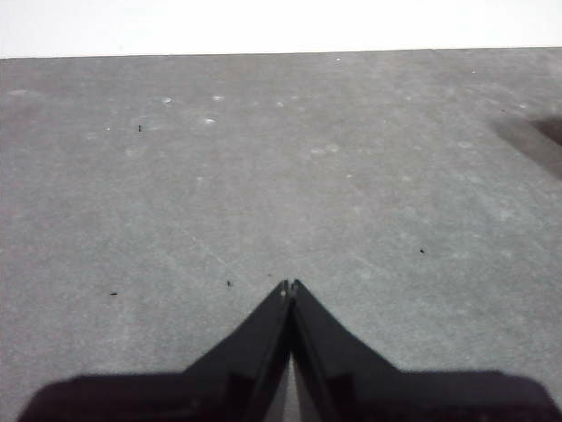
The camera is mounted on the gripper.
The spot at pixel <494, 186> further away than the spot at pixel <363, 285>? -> Yes.
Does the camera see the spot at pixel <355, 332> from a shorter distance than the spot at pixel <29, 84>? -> Yes.
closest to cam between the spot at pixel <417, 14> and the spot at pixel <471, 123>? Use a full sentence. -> Looking at the spot at pixel <417, 14> and the spot at pixel <471, 123>, what sits nearer the lens is the spot at pixel <471, 123>.
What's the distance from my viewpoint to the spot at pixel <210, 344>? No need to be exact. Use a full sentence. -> The z-distance from the camera to the spot at pixel <210, 344> is 238 millimetres.
